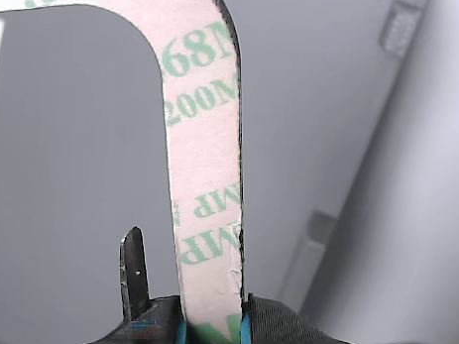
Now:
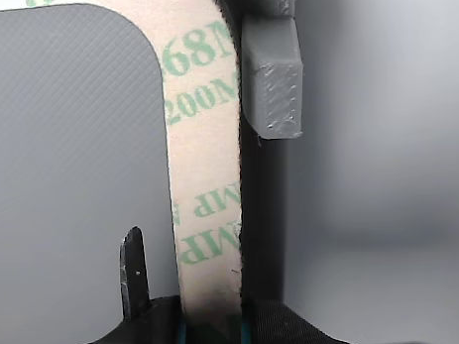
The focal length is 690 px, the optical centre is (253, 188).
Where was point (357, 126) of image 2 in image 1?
[433, 125]
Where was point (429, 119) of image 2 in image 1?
out of view
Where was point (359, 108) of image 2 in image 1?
[439, 113]
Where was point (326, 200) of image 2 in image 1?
[395, 171]
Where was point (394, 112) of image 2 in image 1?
out of view
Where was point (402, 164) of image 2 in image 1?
[454, 164]
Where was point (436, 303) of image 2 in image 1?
[443, 289]
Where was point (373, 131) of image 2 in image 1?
[442, 133]
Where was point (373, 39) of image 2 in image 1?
out of view
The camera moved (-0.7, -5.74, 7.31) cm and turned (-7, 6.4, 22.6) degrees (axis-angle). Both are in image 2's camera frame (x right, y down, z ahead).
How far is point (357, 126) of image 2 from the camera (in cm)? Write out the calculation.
In image 1: (433, 125)
Lens distortion: too large to triangulate
Depth ≈ 18.0 cm
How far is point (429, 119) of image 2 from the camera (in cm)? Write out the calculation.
In image 1: out of view, so can't triangulate
Depth ≈ 17.9 cm
